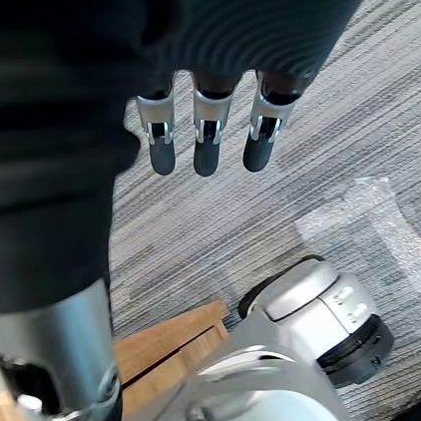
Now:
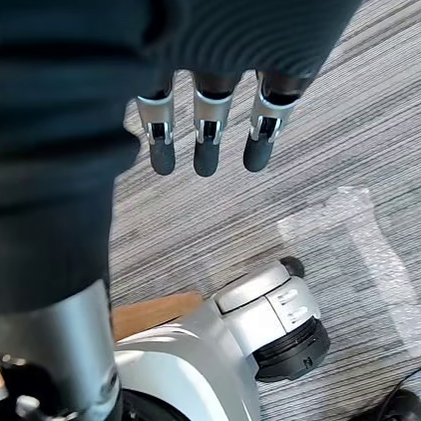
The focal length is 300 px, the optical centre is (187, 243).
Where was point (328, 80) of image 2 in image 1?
[333, 71]
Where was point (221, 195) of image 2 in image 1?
[235, 200]
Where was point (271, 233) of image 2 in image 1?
[290, 234]
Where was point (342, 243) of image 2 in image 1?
[366, 236]
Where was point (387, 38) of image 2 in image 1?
[389, 21]
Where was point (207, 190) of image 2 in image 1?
[219, 197]
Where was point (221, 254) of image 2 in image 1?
[241, 260]
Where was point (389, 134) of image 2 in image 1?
[403, 119]
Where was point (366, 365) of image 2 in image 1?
[406, 360]
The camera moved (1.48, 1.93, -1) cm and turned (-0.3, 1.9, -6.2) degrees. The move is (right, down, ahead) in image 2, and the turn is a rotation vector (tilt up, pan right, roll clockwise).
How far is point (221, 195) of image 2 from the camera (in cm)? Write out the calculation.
In image 1: (235, 200)
Lens distortion: small
With the camera's turn undone = (235, 200) rotated by (0.3, -1.9, 6.2) degrees = (229, 203)
Parallax in x = 229 - 221 = 8 px, too small to triangulate
Depth by eye ≈ 64.5 cm
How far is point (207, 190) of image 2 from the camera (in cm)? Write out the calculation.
In image 1: (219, 197)
Lens distortion: small
With the camera's turn undone = (219, 197) rotated by (0.3, -1.9, 6.2) degrees = (214, 199)
Parallax in y = 199 - 190 = 9 px, too small to triangulate
Depth by eye ≈ 65.3 cm
